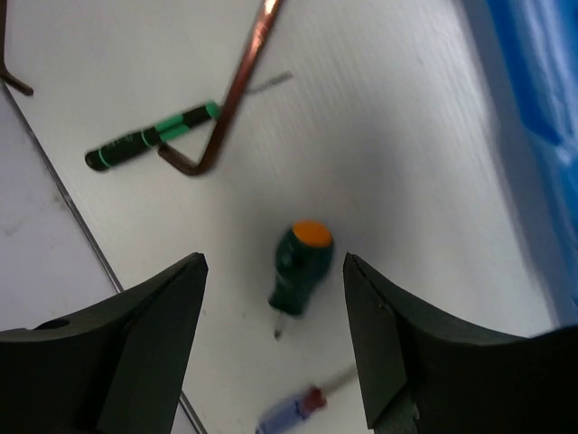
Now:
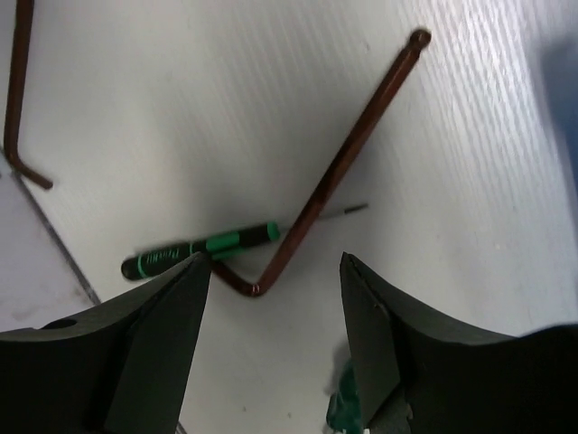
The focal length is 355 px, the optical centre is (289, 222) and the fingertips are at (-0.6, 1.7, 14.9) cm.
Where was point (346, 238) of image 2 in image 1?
[275, 108]
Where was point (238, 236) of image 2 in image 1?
[182, 117]
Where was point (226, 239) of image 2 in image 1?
[172, 121]
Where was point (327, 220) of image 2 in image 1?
[257, 93]
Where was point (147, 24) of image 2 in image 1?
out of view
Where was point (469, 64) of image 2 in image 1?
out of view
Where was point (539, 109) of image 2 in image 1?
out of view
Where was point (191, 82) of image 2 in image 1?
out of view
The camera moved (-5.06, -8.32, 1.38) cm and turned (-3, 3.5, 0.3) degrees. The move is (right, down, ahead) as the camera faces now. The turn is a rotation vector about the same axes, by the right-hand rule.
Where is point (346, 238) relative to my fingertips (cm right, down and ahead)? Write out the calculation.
In image 1: (275, 108)
Lens distortion: small
Without the rotation = (275, 108) rotated by (3, -3.5, -0.3) degrees = (252, 87)
Parallax in y = 87 - 238 = -151 px
Pixels from centre = 87 - 222 = -135 px
Depth = (focal length · move down - pixels from centre · move ahead) / parallax = (355 · (-8.32) - (-135) · 1.38) / (-151) = (-2953.6 - (-186.3)) / (-151) = -2767.3 / (-151) = 18.3 cm
Right of the camera = (x - centre x) · depth / focal length = (346 - 289) · 18.3 / 355 = 2.9 cm
Down from the camera = (y - centre y) · depth / focal length = (238 - 222) · 18.3 / 355 = 0.8 cm
Offset = (right, down, depth) - fingertips = (2.9, 0.8, 18.3) - (-0.6, 1.7, 14.9) = (3.5, -0.9, 3.4) cm
Between the fingers? no
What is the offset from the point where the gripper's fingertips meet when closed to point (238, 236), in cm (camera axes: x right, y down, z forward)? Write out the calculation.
In image 1: (182, 117)
Lens distortion: small
Without the rotation = (182, 117) rotated by (3, -3.5, -0.3) degrees = (155, 95)
Parallax in y = 95 - 236 = -141 px
Pixels from centre = 95 - 222 = -127 px
Depth = (focal length · move down - pixels from centre · move ahead) / parallax = (355 · (-8.32) - (-127) · 1.38) / (-141) = (-2953.6 - (-175.26)) / (-141) = -2778.34 / (-141) = 19.7 cm
Right of the camera = (x - centre x) · depth / focal length = (238 - 289) · 19.7 / 355 = -2.8 cm
Down from the camera = (y - centre y) · depth / focal length = (236 - 222) · 19.7 / 355 = 0.8 cm
Offset = (right, down, depth) - fingertips = (-2.8, 0.8, 19.7) - (-0.6, 1.7, 14.9) = (-2.2, -0.9, 4.8) cm
Between the fingers? no
